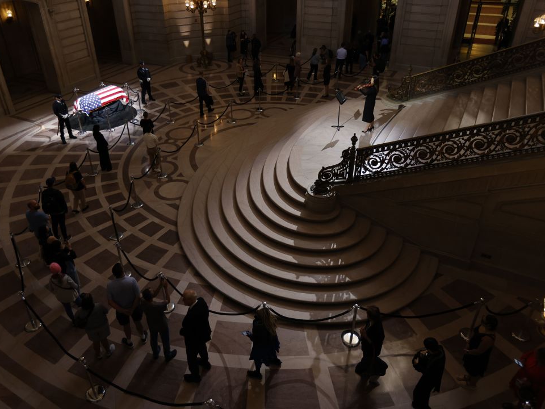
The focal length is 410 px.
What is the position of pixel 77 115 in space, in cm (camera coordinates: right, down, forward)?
(-644, -293, 1318)

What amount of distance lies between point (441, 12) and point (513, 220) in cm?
1157

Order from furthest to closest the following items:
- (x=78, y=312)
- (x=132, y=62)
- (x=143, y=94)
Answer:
(x=132, y=62), (x=143, y=94), (x=78, y=312)

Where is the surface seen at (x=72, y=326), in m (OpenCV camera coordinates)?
(-3.37, 2.06, 6.71)

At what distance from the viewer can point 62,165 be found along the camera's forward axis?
1124cm

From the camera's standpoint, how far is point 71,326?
6.71 meters

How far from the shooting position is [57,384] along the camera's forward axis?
579 centimetres

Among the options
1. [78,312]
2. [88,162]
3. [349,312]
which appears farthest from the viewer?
[88,162]

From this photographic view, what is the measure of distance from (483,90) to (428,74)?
1482mm

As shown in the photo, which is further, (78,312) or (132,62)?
(132,62)

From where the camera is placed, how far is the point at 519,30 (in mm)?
14918

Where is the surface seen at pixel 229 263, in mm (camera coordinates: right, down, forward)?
(-834, 1131, 7916)

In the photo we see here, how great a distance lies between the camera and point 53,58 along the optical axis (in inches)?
613

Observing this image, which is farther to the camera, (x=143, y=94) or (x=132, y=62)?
(x=132, y=62)

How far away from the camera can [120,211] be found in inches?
374

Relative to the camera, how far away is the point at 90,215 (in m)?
9.34

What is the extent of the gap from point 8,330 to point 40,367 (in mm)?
1083

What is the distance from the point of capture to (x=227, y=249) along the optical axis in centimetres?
810

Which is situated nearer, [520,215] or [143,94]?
[520,215]

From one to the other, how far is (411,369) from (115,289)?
4.55 m

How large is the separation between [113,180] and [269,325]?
6964mm

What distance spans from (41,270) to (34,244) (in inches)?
35.9

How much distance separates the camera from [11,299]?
7.12 metres
